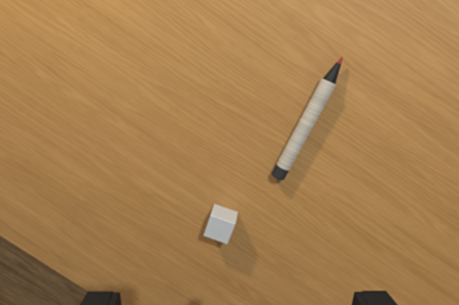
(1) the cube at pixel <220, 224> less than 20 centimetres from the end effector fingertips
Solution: No
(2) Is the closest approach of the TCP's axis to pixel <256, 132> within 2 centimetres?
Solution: No
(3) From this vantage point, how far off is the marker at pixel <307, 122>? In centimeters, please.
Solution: 32.5 centimetres
